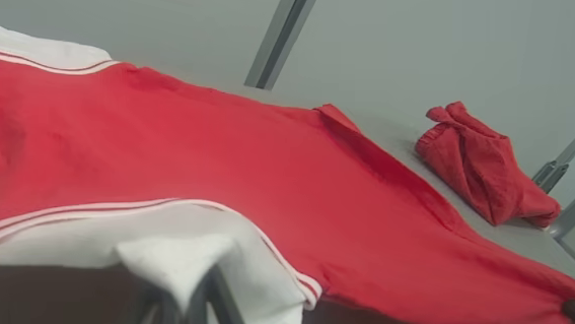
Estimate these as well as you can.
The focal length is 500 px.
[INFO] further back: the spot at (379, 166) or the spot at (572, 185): The spot at (572, 185).
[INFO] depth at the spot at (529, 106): 1.36 m.
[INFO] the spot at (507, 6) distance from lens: 1.14 m.
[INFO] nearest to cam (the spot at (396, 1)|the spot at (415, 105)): The spot at (396, 1).
